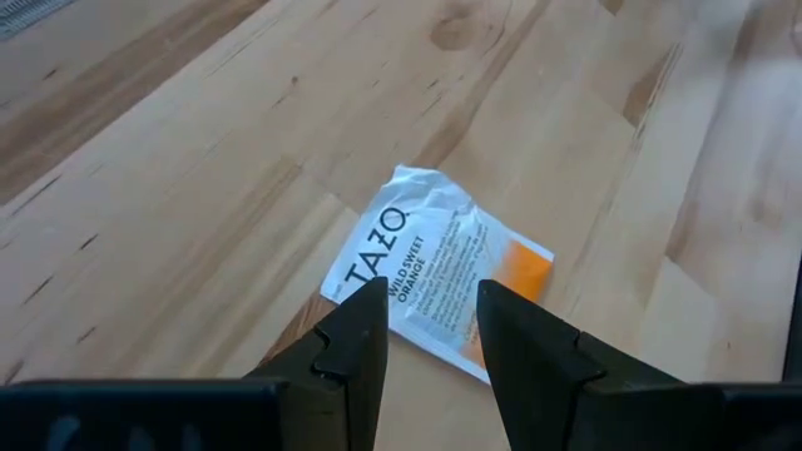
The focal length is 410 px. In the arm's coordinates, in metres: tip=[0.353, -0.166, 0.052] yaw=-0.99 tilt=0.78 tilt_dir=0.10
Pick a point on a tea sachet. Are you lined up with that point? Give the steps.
Tea sachet: pixel (436, 271)
Going straight down, the gripper lands at: (380, 317)
Offset right in the image: about 0.021 m
Offset up in the image: about 0.017 m
Image right, in the arm's axes = (cos(yaw), sin(yaw)) = (cos(-0.99), sin(-0.99)) = (0.549, -0.836)
Image up, in the arm's axes = (-sin(yaw), cos(yaw)) = (0.836, 0.549)
Move = offset right * image right + offset up * image up = 0.021 * (0.549, -0.836) + 0.017 * (0.836, 0.549) = (0.026, -0.008) m
New position = tip + move = (0.353, -0.166) + (0.026, -0.008) = (0.379, -0.174) m
Length of the move = sqrt(0.026^2 + (-0.008)^2) = 0.027 m
Lined up (within 0.02 m)? 0.027 >= 0.02, so no
